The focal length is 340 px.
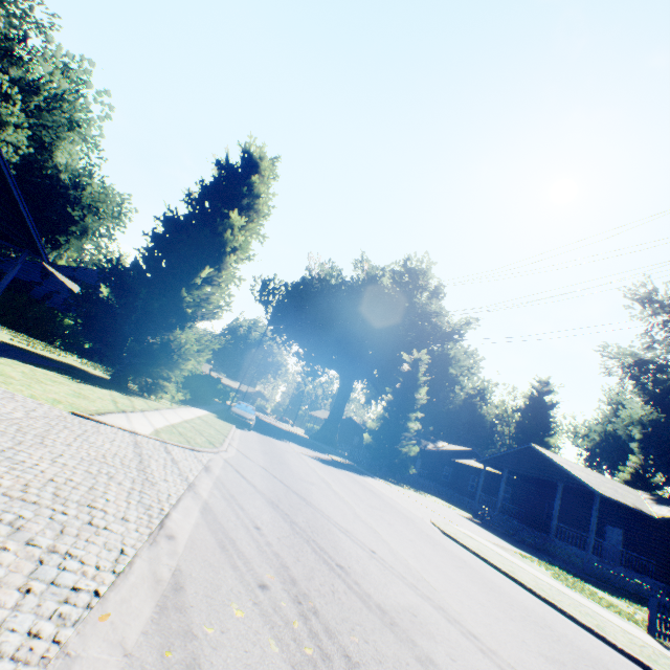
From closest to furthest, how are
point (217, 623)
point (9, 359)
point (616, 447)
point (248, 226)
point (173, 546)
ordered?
point (217, 623) < point (173, 546) < point (9, 359) < point (248, 226) < point (616, 447)

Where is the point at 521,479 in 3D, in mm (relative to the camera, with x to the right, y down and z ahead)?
(17231, 13370, 30891)

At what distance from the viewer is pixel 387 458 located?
32531mm

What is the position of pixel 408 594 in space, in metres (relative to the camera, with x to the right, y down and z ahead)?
(1.15, 4.04, 5.23)

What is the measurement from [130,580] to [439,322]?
65.4 metres

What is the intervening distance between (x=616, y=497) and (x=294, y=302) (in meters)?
46.8

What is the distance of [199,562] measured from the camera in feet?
12.0

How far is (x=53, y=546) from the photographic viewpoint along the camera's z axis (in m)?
2.88

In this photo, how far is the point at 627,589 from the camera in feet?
62.4

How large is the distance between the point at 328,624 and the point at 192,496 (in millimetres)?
3142

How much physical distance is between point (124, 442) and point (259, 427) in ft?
83.1

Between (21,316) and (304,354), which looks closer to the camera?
(21,316)

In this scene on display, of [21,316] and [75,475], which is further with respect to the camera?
[21,316]

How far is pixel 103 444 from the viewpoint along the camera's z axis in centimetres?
637

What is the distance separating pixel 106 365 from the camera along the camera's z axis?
102 ft

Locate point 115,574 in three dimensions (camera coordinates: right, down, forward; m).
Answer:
(-1.89, 2.06, 2.89)

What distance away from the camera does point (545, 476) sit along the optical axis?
23578 mm

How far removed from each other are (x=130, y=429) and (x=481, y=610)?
840 cm

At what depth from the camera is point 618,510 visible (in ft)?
75.8

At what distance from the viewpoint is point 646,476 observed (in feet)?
144

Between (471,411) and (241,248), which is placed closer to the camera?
(241,248)

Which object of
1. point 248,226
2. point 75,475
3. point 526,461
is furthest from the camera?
point 526,461

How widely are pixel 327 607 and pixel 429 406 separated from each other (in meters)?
64.4
